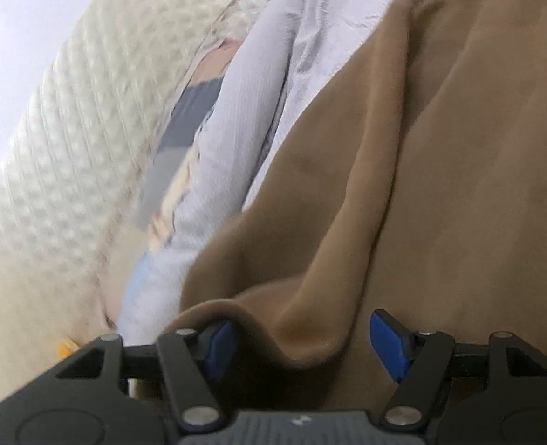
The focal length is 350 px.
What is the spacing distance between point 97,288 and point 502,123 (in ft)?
2.866

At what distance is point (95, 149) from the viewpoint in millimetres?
791

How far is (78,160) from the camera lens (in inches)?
30.52

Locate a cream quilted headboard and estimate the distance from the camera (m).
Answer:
[64,131], 0.758 m

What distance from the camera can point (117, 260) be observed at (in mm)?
735

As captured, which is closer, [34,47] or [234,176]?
[234,176]

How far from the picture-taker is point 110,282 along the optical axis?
71.3 centimetres

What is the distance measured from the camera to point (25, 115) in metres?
0.720

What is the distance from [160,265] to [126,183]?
17.33 inches

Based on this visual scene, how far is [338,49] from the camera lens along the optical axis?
1.401ft

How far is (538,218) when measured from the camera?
0.099 metres

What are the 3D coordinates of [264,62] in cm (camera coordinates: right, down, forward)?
(-1.8, -25.6, 51.8)

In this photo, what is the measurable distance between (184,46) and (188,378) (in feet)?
3.124

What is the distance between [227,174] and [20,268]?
668 mm

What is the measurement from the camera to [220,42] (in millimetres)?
839

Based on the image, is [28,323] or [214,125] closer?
[214,125]

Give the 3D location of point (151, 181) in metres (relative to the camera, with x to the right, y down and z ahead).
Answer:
(-0.279, -0.094, 0.760)

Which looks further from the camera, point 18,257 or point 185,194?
point 18,257
